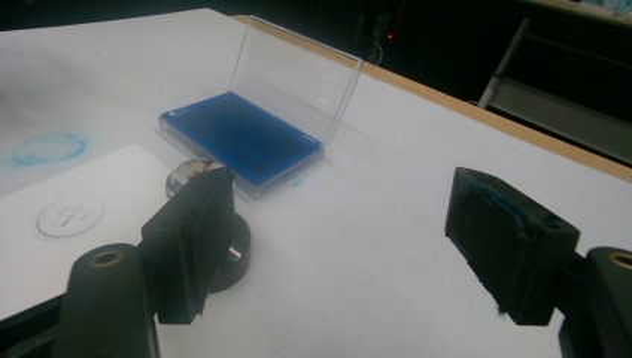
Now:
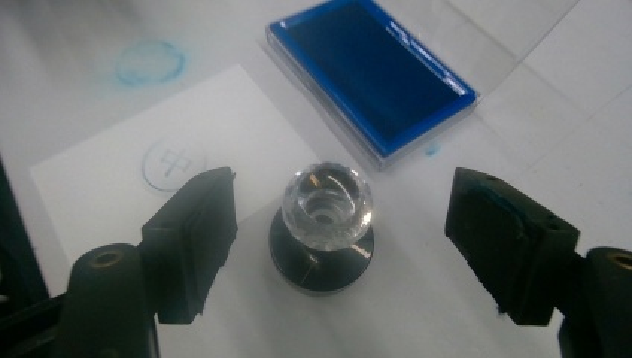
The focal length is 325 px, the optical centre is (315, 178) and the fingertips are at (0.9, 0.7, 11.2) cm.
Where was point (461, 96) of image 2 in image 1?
[311, 146]
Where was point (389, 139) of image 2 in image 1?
[260, 174]
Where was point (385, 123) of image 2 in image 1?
[256, 165]
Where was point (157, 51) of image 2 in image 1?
[58, 140]
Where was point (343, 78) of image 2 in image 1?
[222, 142]
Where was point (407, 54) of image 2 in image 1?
[270, 125]
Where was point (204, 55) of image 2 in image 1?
[105, 140]
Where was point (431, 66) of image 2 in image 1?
[288, 130]
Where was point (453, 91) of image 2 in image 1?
[305, 144]
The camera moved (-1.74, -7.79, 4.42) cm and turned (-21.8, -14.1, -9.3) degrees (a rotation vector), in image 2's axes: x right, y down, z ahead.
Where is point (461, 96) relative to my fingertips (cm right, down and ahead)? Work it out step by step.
In image 1: (311, 146)
Lens distortion: small
With the camera's turn undone = (311, 146) rotated by (21.8, 14.1, 9.3) degrees = (415, 13)
Shift in y = 13 − 96 = -83 px
Pixels from centre = 13 − 178 = -165 px
Depth = (focal length × move down − pixels from centre × move ahead) ÷ shift = (325 × (-7.79) − (-165) × 4.42) ÷ (-83) = (-2531.75 − (-729.3)) ÷ (-83) = -1802.45 ÷ (-83) = 21.7 cm
Right of the camera = (x − centre x) × depth ÷ focal length = (461 − 315) × 21.7 ÷ 325 = 9.7 cm
Down from the camera = (y − centre y) × depth ÷ focal length = (96 − 178) × 21.7 ÷ 325 = -5.5 cm
Offset = (right, down, depth) − fingertips = (9.7, -5.5, 21.7) − (0.9, 0.7, 11.2) = (8.8, -6.2, 10.5) cm
Would closing now pinch that exact spot? no
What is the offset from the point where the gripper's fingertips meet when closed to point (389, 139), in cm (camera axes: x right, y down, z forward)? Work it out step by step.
In image 1: (260, 174)
Lens distortion: small
With the camera's turn undone = (260, 174) rotated by (21.8, 14.1, 9.3) degrees = (352, 41)
Shift in y = 41 − 139 = -98 px
Pixels from centre = 41 − 178 = -137 px
Depth = (focal length × move down − pixels from centre × move ahead) ÷ shift = (325 × (-7.79) − (-137) × 4.42) ÷ (-98) = (-2531.75 − (-605.54)) ÷ (-98) = -1926.21 ÷ (-98) = 19.7 cm
Right of the camera = (x − centre x) × depth ÷ focal length = (389 − 315) × 19.7 ÷ 325 = 4.5 cm
Down from the camera = (y − centre y) × depth ÷ focal length = (139 − 178) × 19.7 ÷ 325 = -2.4 cm
Offset = (right, down, depth) − fingertips = (4.5, -2.4, 19.7) − (0.9, 0.7, 11.2) = (3.6, -3.1, 8.5) cm
Would closing now pinch that exact spot? no
